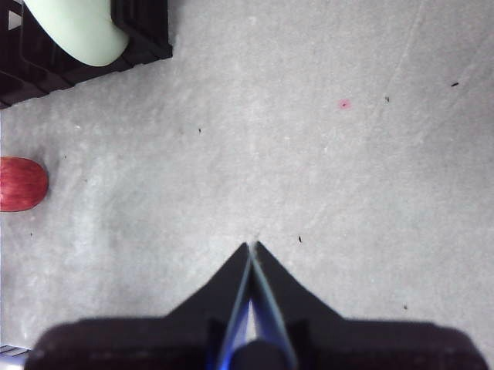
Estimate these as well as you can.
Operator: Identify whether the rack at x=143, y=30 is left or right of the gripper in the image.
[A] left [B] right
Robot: [A]
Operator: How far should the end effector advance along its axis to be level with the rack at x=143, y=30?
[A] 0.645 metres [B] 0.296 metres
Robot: [B]
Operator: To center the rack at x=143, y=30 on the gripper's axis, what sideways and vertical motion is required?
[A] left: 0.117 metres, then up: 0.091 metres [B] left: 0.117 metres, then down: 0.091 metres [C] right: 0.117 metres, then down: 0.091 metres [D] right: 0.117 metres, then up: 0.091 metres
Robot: [A]
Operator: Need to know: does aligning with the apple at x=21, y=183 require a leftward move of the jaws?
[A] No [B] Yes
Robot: [B]
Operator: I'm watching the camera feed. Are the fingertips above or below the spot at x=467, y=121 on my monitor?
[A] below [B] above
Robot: [A]
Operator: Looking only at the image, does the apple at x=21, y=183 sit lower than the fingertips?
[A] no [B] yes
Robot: [A]
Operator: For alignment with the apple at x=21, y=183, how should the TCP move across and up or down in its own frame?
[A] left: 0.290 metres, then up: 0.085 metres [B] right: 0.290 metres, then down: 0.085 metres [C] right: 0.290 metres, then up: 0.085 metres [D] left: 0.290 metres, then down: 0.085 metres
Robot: [D]
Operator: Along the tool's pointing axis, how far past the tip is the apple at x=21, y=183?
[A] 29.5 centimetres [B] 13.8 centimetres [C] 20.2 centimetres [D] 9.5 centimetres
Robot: [A]
